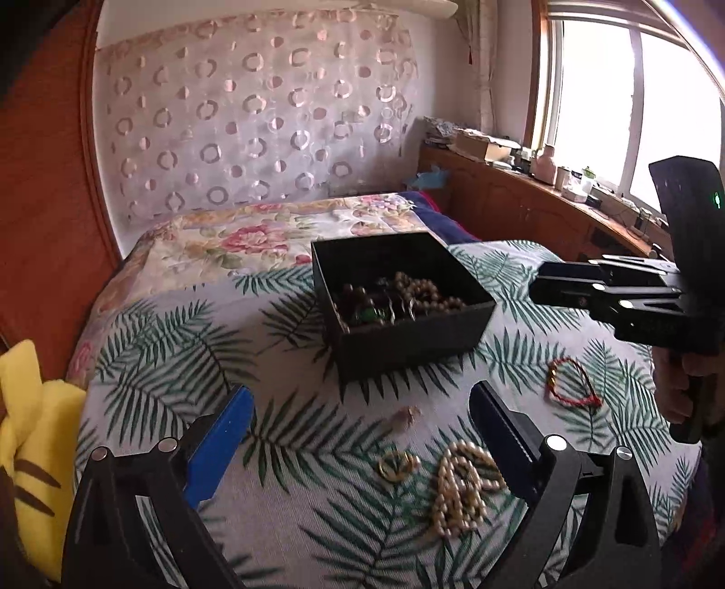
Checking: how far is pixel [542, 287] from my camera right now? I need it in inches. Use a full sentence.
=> The distance between the lens and pixel [542, 287] is 6.0 inches.
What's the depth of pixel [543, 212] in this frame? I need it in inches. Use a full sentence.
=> Pixel [543, 212] has a depth from the camera of 45.5 inches.
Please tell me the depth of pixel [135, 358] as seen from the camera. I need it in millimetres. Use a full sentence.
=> The depth of pixel [135, 358] is 206 millimetres.
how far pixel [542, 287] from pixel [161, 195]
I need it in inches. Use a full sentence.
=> As the crow flies, pixel [542, 287] to pixel [161, 195] is 86.2 inches.
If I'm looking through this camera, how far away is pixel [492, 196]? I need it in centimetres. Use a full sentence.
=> The range from the camera to pixel [492, 196] is 145.9 centimetres.
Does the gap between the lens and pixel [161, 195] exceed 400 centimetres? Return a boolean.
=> false
